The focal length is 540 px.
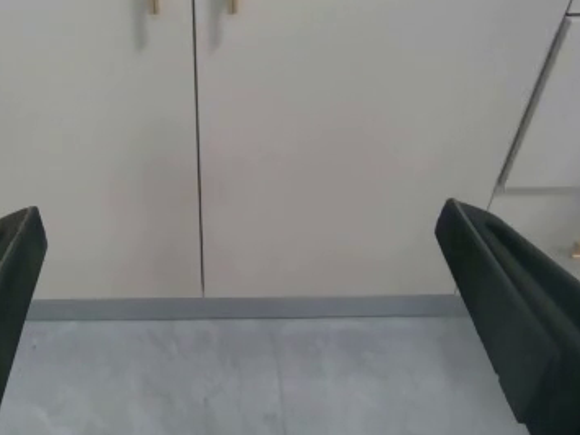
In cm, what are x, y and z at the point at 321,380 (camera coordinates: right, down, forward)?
(5.1, 28.0, 91.7)

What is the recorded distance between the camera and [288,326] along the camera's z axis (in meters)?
1.005

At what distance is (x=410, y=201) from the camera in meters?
0.816

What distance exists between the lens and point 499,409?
0.907 m

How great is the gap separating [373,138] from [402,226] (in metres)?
0.172

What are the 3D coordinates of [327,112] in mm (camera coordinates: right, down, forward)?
(45, -135, 702)

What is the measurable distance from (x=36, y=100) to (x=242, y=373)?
55.7cm

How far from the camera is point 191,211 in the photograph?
774 mm

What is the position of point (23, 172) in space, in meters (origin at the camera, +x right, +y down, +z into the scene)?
(-0.366, -0.063, 0.684)

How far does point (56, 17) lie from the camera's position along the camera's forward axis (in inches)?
22.45

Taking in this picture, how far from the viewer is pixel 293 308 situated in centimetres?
100.8

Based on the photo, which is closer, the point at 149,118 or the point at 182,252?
the point at 149,118

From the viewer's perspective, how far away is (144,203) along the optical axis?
752 millimetres

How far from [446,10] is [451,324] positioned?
603 mm

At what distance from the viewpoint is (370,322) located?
1.026 metres

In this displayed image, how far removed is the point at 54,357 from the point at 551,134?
85.6 centimetres

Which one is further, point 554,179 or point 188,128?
point 554,179

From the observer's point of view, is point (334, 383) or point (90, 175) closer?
point (90, 175)

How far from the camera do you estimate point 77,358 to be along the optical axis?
0.893 meters

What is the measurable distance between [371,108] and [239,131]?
0.171 m

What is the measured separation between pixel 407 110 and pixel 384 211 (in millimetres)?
166
